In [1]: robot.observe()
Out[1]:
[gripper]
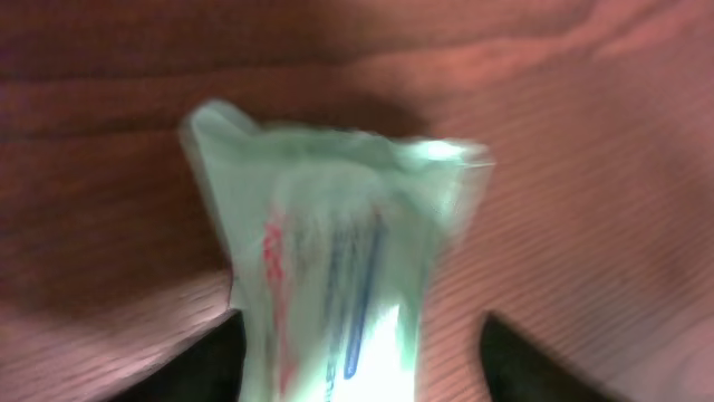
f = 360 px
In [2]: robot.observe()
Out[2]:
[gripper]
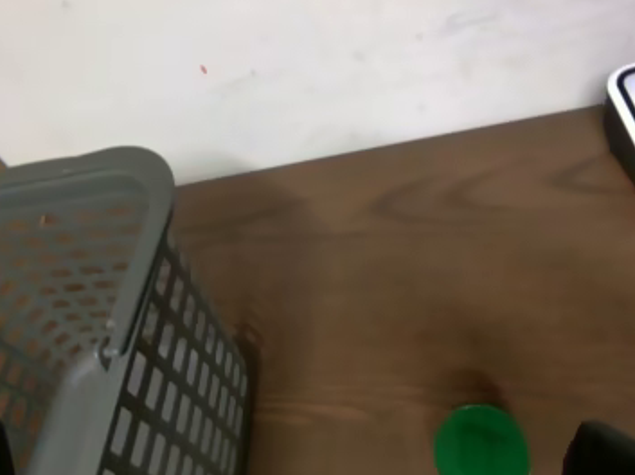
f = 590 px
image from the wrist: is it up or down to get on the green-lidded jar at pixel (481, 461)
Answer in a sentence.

For pointing at the green-lidded jar at pixel (481, 461), the required shift in the wrist image is down.

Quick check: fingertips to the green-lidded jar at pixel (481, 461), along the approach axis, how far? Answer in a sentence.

The remaining forward travel before the fingers are even with the green-lidded jar at pixel (481, 461) is 0.230 meters.

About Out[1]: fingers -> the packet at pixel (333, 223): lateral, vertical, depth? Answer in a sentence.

For the tool tip to get to the packet at pixel (333, 223), move it 0.007 meters left, 0.014 meters up and 0.031 meters forward.

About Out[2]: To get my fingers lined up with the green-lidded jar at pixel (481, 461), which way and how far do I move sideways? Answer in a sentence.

Taken left-right from the claw, the green-lidded jar at pixel (481, 461) is located 0.140 meters right.

